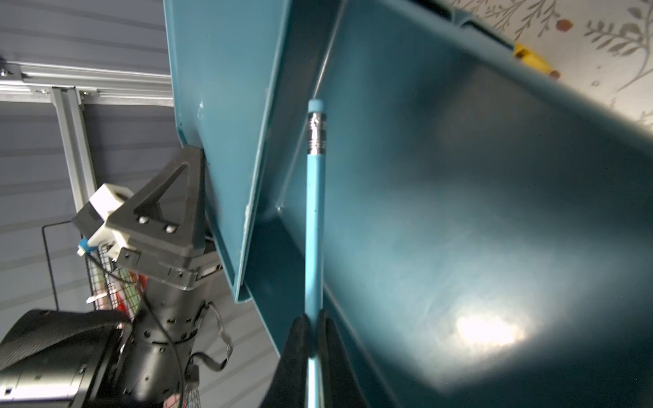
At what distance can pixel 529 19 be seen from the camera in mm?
178

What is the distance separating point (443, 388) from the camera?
13.0 cm

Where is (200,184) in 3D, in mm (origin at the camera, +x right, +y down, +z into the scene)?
(-94, -12, 185)

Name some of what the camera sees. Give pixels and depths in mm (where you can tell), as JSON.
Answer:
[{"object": "open drawer", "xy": [476, 158]}, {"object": "slim light-blue pencil", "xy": [316, 211], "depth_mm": 78}]

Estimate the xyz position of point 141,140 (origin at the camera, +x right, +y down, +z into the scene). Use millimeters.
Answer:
(-376, -118, 490)

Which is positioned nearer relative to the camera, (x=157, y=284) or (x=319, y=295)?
(x=319, y=295)

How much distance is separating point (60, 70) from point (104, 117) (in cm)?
8.6

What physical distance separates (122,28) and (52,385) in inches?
17.73

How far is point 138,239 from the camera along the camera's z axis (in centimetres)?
16.9

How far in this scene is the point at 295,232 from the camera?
0.705ft

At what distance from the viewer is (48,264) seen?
0.392 m

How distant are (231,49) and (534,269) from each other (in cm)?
14.3

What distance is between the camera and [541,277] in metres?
0.087

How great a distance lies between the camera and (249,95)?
83 mm

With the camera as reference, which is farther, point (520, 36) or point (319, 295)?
point (520, 36)

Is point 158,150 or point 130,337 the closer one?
point 130,337

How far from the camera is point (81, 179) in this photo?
1.391 ft

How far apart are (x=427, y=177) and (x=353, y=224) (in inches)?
2.39
